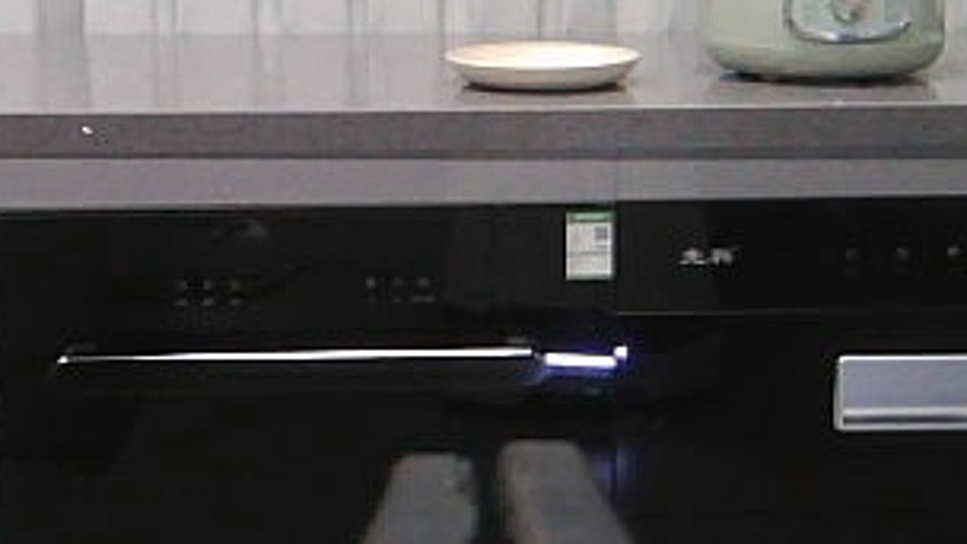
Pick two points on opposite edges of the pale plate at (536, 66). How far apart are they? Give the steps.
Real span ≈ 17.0 cm
Edges: (456, 66), (631, 66)
Apparent span = 631 − 456 = 175 px
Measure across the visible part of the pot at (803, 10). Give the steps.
Real span ≈ 23.6 cm
Edges: (700, 14), (941, 6)
Apparent span = √((941 − 700)² + (14 − 6)²) = 241 px
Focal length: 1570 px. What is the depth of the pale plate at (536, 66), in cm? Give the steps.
Distance from the camera = focal length × real span / apparent span = 1570 × 17.0 / 175 = 152.5 cm
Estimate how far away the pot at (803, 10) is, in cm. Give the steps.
Distance from the camera = focal length × real span / apparent span = 1570 × 23.6 / 241 = 153.7 cm
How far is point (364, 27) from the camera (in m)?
2.05
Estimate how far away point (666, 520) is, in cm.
152.2
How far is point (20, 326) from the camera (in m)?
1.46
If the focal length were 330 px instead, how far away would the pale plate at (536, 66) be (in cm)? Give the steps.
Distance from the camera = focal length × real span / apparent span = 330 × 17.0 / 175 = 32.1 cm
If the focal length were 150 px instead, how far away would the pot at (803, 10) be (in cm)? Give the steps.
Distance from the camera = focal length × real span / apparent span = 150 × 23.6 / 241 = 14.7 cm
